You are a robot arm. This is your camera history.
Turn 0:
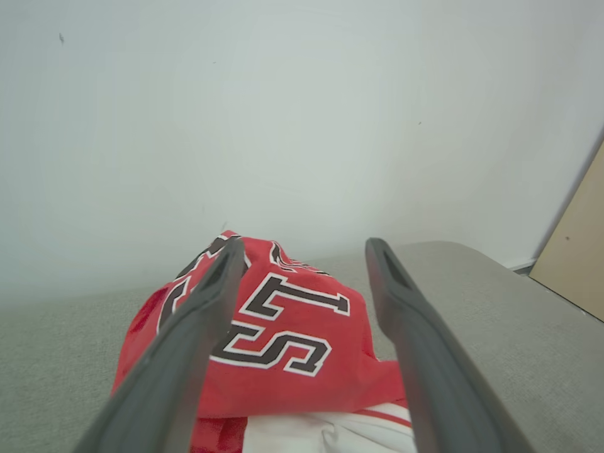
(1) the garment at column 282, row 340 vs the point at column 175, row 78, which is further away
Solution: The point at column 175, row 78.
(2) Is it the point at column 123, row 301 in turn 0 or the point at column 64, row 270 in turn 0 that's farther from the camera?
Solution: The point at column 64, row 270 in turn 0.
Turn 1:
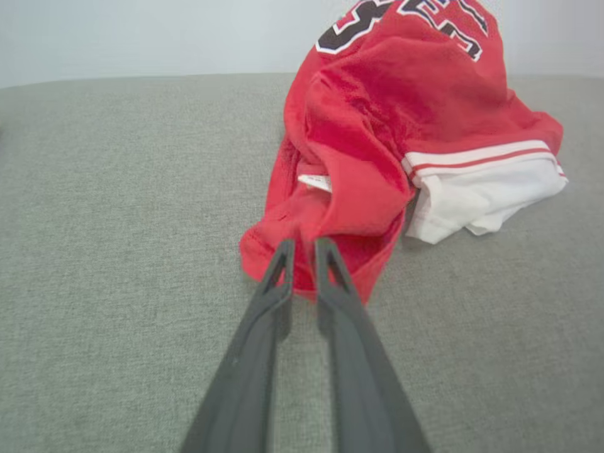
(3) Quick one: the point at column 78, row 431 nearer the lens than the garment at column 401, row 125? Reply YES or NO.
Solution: YES.
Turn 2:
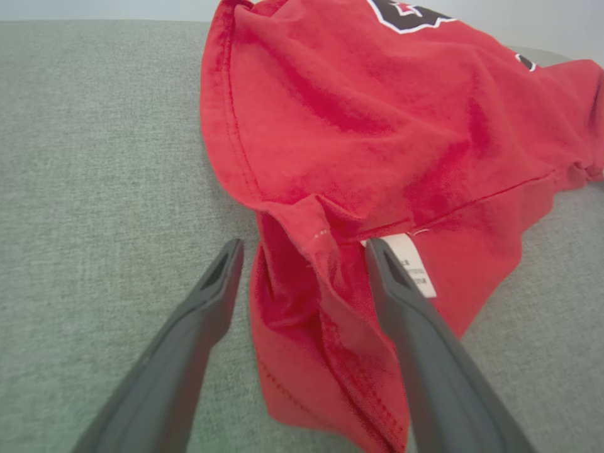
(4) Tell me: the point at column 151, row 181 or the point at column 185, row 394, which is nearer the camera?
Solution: The point at column 185, row 394.
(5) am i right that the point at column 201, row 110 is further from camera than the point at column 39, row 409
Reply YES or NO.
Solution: YES.
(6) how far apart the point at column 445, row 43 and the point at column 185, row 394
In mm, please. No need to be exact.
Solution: Roughly 213 mm.
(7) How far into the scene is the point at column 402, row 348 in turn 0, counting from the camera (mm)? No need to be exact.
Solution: Roughly 74 mm.
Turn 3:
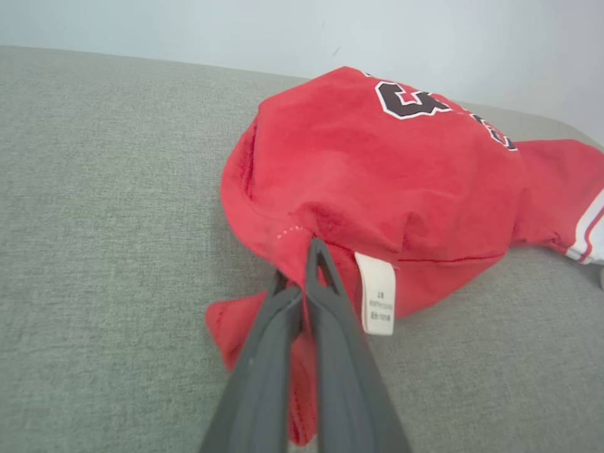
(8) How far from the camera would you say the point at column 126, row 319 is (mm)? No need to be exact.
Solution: Roughly 134 mm.
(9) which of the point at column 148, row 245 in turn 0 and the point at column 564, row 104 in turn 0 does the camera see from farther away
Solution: The point at column 564, row 104 in turn 0.
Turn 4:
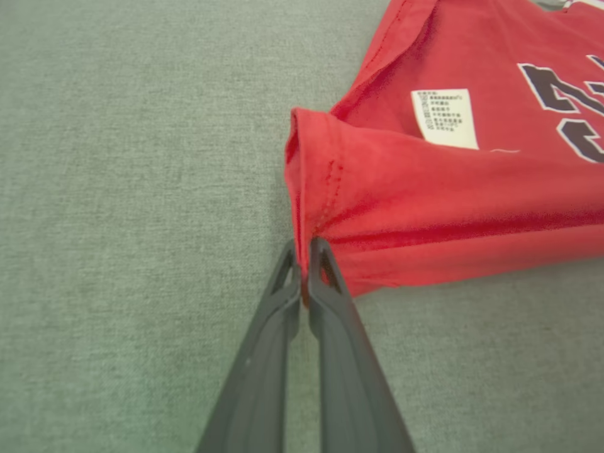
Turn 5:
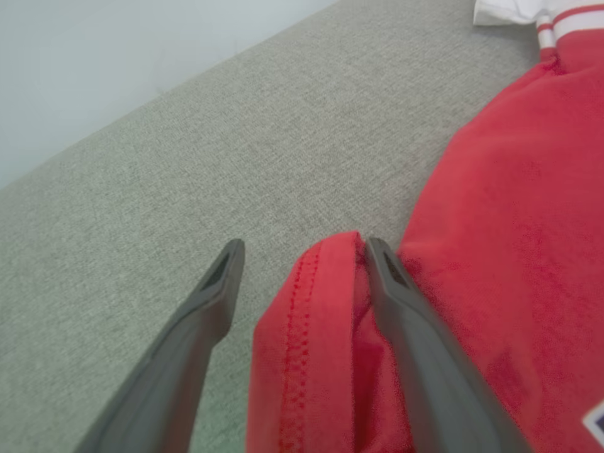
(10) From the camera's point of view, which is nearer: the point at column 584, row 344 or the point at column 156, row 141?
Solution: The point at column 584, row 344.
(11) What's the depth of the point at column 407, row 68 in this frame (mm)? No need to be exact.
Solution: Roughly 187 mm.
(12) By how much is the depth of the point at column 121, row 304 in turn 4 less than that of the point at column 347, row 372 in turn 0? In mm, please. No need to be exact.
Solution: 71 mm.
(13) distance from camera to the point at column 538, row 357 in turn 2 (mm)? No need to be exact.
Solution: Roughly 128 mm.
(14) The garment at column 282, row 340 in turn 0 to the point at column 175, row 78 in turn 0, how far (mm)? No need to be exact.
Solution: Roughly 368 mm.
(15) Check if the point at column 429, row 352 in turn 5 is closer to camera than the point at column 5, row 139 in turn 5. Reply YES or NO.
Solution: YES.
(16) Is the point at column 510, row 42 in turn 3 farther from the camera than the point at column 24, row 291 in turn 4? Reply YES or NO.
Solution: YES.
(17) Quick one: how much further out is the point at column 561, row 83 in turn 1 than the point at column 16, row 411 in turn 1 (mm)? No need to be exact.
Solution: Roughly 295 mm.
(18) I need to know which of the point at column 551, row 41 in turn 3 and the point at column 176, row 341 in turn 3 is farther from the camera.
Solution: The point at column 551, row 41 in turn 3.
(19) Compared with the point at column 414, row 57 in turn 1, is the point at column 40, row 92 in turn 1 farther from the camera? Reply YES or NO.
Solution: YES.
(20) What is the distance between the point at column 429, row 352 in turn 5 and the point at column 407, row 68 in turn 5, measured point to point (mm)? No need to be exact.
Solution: Roughly 177 mm.
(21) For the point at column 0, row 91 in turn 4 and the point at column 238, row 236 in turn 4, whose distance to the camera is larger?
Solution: The point at column 0, row 91 in turn 4.
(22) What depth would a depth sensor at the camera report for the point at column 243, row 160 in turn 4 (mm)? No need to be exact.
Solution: Roughly 139 mm.
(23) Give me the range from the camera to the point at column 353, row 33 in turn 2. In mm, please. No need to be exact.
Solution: Roughly 174 mm.
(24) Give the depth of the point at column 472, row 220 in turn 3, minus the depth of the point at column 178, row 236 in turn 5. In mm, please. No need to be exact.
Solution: 50 mm.
